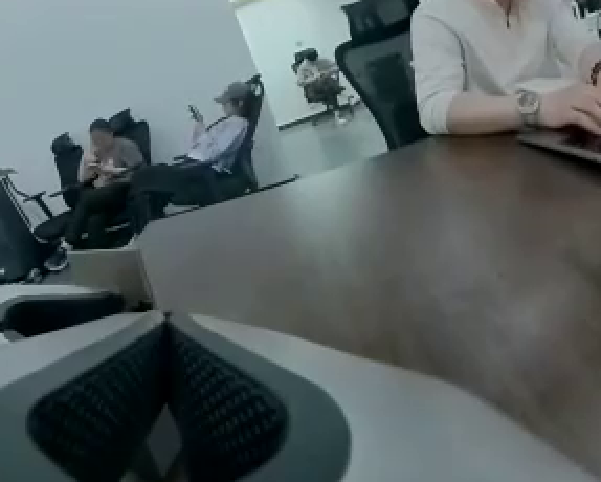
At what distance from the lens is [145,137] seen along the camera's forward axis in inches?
80.25

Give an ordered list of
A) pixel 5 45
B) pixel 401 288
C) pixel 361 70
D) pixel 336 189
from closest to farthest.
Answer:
pixel 401 288 → pixel 336 189 → pixel 361 70 → pixel 5 45

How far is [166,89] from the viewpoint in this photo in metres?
2.073

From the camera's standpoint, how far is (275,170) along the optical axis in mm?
2567

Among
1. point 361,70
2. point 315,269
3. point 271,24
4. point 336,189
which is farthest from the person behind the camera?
point 271,24

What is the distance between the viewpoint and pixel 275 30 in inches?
157.50

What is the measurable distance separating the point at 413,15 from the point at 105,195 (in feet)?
6.529

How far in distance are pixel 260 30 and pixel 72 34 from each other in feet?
9.728

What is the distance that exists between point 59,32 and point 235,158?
187.6cm

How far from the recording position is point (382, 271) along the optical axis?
1.264 feet

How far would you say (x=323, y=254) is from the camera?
44.8 centimetres

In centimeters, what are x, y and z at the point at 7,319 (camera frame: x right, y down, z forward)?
(-16.4, 5.9, 13.7)

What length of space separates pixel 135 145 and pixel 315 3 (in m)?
3.720

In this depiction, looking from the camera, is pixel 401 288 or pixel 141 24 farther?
pixel 141 24

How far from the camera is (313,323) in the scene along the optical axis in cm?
34.1

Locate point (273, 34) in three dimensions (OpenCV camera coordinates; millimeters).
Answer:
(-219, -2942, 4017)

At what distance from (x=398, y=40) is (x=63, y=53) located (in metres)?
2.477

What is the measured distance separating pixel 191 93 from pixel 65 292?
2342 mm

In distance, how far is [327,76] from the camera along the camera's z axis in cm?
409.9

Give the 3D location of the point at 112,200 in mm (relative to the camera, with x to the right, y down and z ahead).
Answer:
(-1239, -232, 1850)

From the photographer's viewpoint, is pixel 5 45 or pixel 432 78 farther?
pixel 5 45

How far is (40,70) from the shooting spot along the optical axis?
1.741 meters
